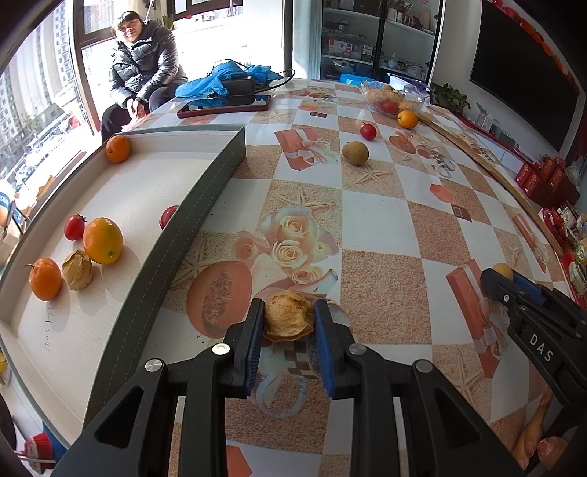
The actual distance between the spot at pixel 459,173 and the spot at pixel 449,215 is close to 4.7 inches.
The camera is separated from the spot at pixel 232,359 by 2.8 inches.
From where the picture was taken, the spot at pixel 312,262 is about 5.8 inches away.
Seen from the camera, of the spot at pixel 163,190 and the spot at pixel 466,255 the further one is the spot at pixel 163,190.
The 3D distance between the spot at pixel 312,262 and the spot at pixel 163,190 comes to 6.0 inches.
